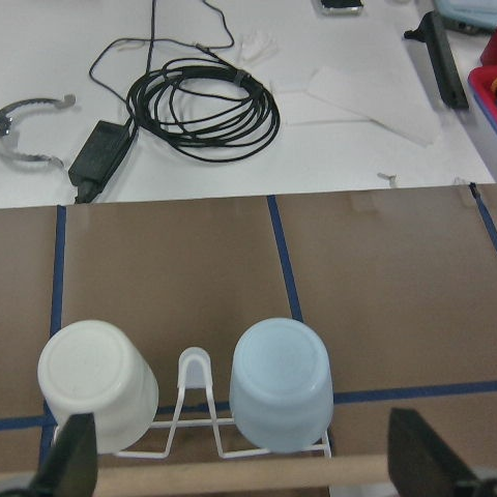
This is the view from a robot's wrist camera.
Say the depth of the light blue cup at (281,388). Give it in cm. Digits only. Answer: 30.2
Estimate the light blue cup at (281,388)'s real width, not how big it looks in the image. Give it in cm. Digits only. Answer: 6.7
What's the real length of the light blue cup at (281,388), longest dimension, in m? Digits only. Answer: 0.095
